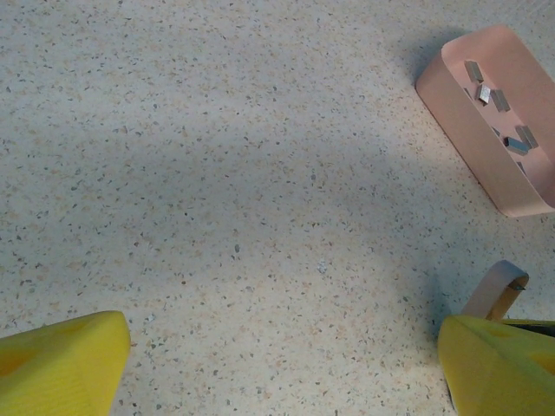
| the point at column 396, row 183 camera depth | 11.6 in |
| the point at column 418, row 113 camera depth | 13.0 in |
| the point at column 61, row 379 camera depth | 2.6 in |
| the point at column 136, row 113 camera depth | 9.4 in |
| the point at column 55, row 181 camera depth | 8.2 in |
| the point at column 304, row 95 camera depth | 11.5 in |
